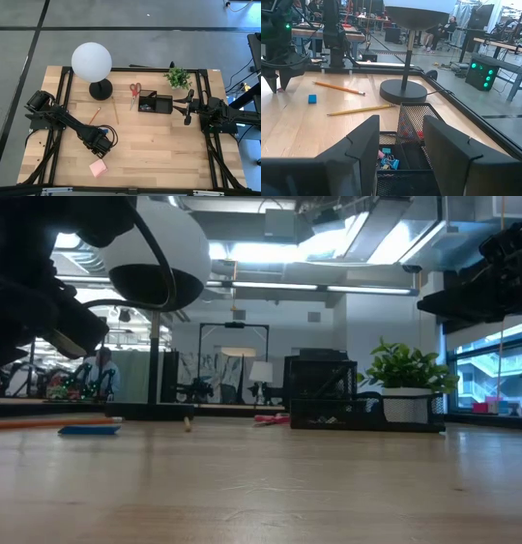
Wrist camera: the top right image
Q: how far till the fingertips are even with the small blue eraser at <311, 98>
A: Roughly 35.4 cm
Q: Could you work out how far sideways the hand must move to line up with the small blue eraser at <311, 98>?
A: Left: 20.2 cm
